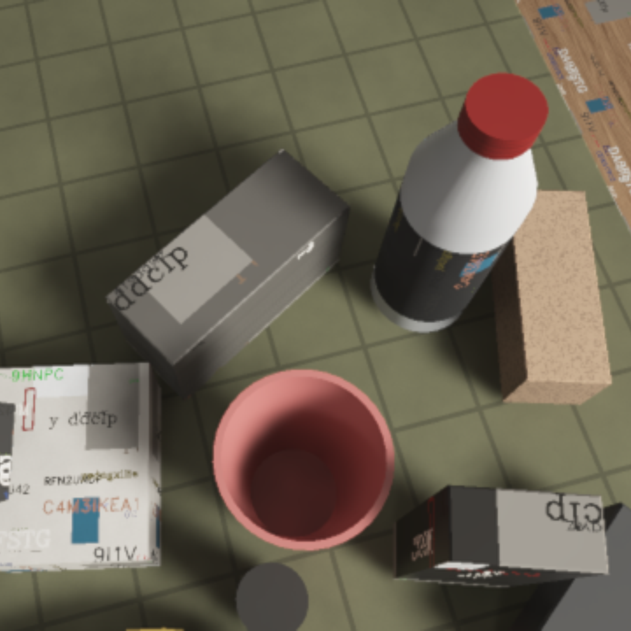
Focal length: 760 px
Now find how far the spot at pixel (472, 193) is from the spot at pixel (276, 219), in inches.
4.2 inches
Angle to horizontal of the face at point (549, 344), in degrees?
0 degrees
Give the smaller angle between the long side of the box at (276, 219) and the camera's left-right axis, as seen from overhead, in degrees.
46 degrees
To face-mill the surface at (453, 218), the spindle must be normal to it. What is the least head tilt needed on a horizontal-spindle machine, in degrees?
24 degrees
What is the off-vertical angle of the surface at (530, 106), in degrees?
90 degrees
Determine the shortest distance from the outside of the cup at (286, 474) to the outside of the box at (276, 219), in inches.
1.7 inches
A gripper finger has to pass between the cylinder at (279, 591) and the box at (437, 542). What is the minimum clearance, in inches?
1.8 inches
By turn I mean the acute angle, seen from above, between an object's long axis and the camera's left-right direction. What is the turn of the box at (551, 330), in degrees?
90 degrees
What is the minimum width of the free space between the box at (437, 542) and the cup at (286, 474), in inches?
0.6 inches
